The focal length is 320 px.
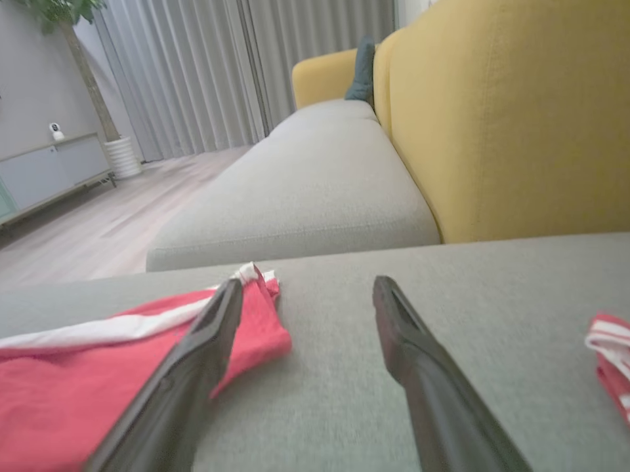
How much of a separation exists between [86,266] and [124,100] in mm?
3032

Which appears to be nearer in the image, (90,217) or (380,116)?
(380,116)

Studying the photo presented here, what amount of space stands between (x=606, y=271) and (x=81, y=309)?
21.09 inches

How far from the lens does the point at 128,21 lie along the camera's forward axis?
333.7 cm

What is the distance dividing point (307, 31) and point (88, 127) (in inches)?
91.17

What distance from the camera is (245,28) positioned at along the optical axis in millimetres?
3274

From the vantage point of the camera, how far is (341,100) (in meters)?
2.536

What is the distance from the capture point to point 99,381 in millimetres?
206

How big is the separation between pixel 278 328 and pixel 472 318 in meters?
0.146

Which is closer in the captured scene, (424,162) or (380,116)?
(424,162)

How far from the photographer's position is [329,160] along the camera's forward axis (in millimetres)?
822

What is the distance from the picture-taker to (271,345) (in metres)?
0.210

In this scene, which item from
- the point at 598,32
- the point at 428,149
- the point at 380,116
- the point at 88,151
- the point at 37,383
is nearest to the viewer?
the point at 37,383

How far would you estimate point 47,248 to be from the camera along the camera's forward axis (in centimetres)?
175.3

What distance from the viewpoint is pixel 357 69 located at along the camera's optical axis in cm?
221.7

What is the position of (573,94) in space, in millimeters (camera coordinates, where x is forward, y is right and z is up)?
(373, 289, 158)

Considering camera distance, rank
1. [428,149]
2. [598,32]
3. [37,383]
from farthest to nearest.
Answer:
[428,149] > [598,32] > [37,383]

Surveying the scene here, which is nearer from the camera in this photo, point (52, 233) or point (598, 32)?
point (598, 32)

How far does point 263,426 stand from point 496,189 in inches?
16.33

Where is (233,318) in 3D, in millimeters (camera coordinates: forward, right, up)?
(92, -24, -24)

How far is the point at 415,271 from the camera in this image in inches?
12.62

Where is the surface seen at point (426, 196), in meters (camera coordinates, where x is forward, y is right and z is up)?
(0.667, 0.225, 0.079)

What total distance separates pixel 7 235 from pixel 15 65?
1392mm
